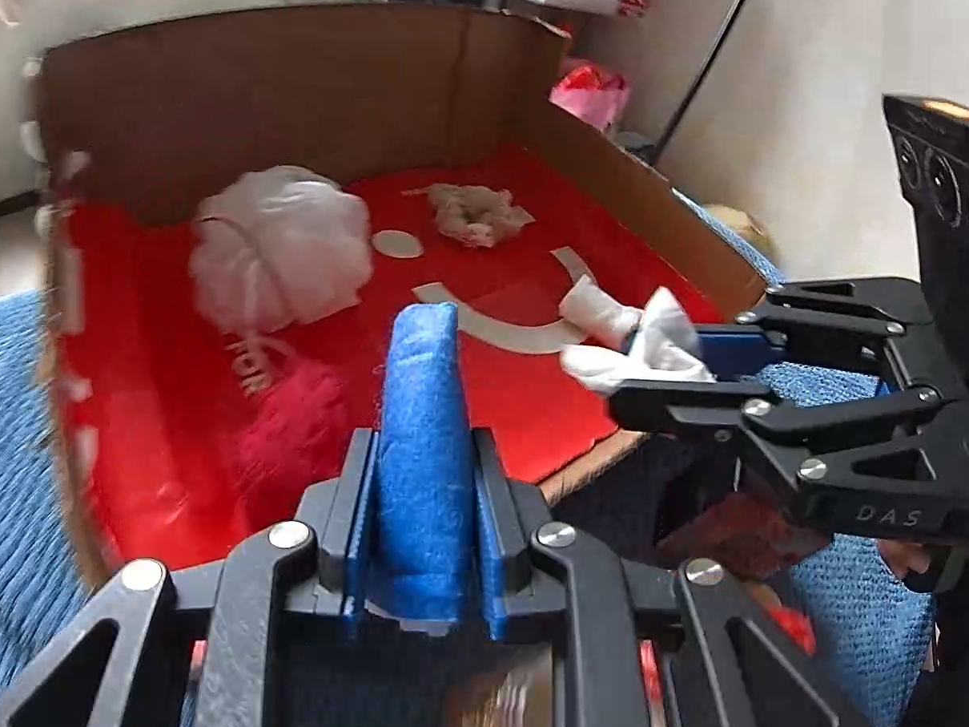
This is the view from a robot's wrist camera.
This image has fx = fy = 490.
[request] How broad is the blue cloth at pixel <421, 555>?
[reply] Around 2.0 centimetres
